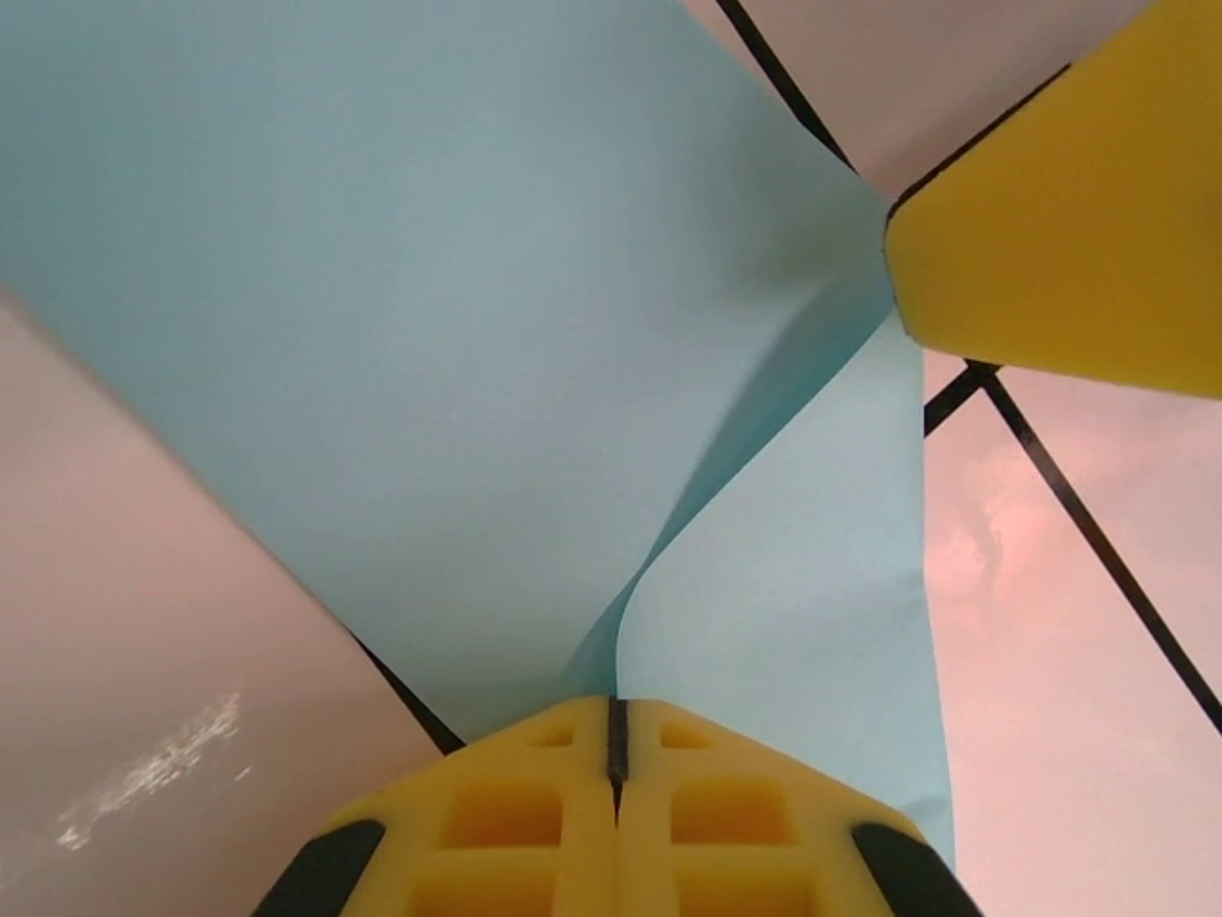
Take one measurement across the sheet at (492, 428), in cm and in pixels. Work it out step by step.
True size ~ 10.9 cm
Edges: (153, 428), (919, 428)
Size in the image = 919 - 153 = 766 px
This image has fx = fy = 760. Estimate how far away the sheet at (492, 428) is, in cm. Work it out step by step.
Depth = focal length * true size / size in the image = 760 * 10.9 / 766 = 10.8 cm
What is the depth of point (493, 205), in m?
0.105
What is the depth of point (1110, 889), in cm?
11.9
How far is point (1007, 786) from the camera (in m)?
0.116
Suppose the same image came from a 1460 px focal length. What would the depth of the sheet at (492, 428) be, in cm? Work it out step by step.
Depth = focal length * true size / size in the image = 1460 * 10.9 / 766 = 20.8 cm
